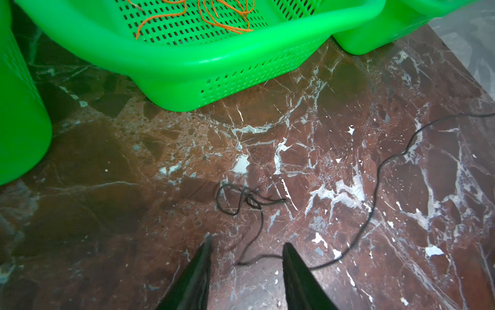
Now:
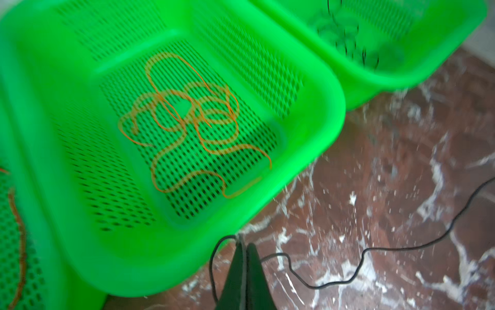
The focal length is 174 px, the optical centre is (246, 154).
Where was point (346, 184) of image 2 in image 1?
[347, 116]
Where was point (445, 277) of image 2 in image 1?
[417, 209]
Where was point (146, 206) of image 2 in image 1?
hidden
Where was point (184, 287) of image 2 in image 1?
[162, 170]
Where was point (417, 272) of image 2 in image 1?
[397, 201]
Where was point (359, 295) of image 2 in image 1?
[348, 210]
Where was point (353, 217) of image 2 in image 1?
[350, 145]
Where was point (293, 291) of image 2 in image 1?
[287, 196]
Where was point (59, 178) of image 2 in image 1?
out of view
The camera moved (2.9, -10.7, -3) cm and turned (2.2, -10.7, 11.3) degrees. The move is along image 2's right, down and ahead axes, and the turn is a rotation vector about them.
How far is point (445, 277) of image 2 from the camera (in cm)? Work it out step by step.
Match in image 1: (417, 209)
Lens distortion: small, but non-square pixels can throw off triangulation
Depth by eye ≈ 19.8 cm
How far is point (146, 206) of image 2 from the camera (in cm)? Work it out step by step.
Match in image 1: hidden, so can't triangulate
Depth by eye ≈ 20.2 cm
